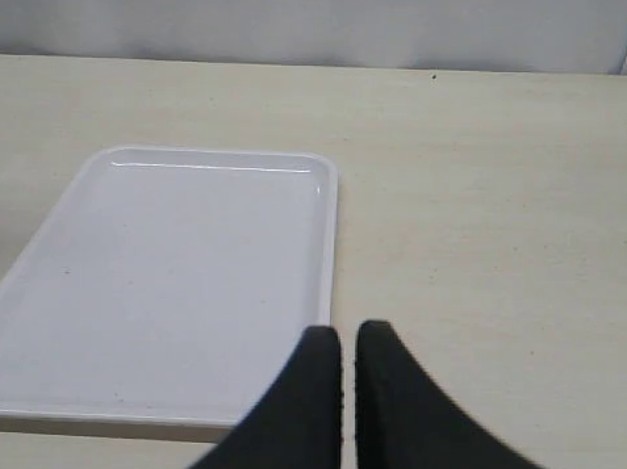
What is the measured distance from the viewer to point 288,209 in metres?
0.489

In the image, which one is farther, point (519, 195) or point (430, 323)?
point (519, 195)

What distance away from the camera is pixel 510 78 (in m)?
0.710

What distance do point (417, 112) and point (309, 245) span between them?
24.4 cm

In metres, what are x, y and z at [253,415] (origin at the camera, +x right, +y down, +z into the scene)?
(-0.008, 0.023, 0.083)

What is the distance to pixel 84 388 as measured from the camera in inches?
13.81

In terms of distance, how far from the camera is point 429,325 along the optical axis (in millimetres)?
396

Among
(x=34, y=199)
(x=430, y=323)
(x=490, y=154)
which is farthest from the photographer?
(x=490, y=154)

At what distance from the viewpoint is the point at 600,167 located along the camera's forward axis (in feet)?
1.828

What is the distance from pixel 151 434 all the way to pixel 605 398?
0.242 meters

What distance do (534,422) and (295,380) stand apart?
28.7 cm

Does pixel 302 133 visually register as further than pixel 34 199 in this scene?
Yes

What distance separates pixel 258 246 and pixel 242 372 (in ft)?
0.369

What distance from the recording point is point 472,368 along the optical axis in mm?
371

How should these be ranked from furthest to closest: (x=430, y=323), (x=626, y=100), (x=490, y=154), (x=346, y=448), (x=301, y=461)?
(x=626, y=100) > (x=490, y=154) > (x=430, y=323) > (x=346, y=448) > (x=301, y=461)

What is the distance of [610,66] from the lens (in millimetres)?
705

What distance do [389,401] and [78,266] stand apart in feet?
1.247

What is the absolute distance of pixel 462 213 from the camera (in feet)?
1.622

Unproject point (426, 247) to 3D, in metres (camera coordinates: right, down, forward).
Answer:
(0.080, 0.009, 0.459)

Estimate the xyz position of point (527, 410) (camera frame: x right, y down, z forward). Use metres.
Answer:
(0.114, 0.094, 0.348)

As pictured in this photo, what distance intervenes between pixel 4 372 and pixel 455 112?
18.05 inches

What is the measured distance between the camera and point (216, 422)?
33.0cm

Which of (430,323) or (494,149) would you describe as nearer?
(430,323)
